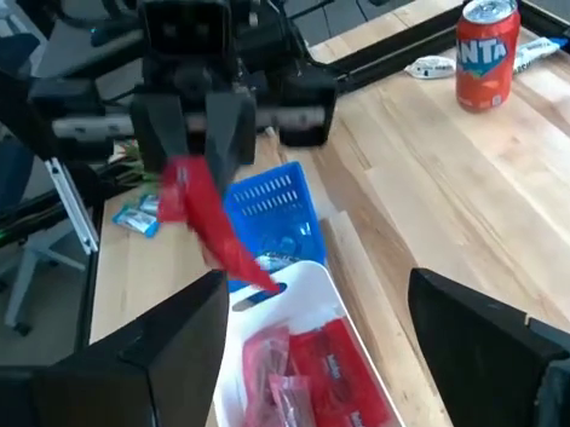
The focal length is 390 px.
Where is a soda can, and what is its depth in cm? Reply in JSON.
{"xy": [490, 19], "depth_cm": 42.7}
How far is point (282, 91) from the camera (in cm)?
25.5
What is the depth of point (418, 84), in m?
0.590
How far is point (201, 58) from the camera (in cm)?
24.6
